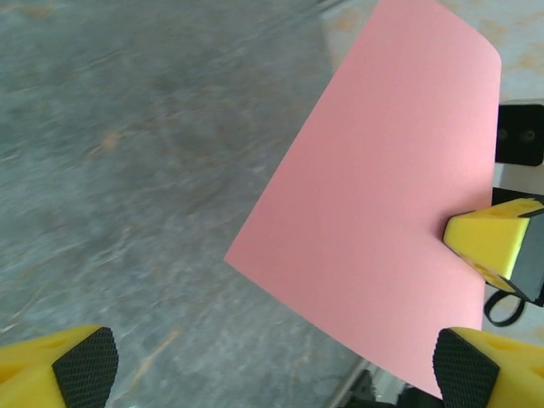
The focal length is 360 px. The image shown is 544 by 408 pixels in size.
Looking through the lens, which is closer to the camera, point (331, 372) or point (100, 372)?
point (100, 372)

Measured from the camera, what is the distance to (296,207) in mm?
183

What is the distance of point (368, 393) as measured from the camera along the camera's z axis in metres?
0.609

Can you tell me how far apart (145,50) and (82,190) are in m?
0.154

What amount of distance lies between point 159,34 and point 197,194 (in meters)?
0.162

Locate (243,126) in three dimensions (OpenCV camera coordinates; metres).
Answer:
(-0.035, -0.096, 0.444)

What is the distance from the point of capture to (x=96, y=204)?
265 millimetres

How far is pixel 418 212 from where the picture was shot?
0.197 m

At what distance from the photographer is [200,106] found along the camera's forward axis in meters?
0.383

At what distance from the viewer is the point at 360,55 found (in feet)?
0.601

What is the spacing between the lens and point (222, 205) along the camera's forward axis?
1.261ft

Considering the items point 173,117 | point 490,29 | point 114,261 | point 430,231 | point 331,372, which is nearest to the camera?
point 430,231

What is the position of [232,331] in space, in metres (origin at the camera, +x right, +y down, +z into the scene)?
(-0.040, 0.130, 0.364)

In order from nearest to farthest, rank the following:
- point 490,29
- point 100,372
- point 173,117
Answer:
point 100,372, point 173,117, point 490,29

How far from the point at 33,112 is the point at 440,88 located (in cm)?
25.5

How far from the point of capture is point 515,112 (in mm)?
241

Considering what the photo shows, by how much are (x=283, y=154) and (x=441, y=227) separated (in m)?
0.335

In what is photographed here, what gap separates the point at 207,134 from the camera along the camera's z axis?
385 mm

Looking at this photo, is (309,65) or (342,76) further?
(309,65)

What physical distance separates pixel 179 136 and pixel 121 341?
190 mm

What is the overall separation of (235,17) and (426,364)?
45.2 centimetres

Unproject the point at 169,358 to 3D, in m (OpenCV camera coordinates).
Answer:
(-0.085, 0.128, 0.293)

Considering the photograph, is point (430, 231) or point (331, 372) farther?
point (331, 372)
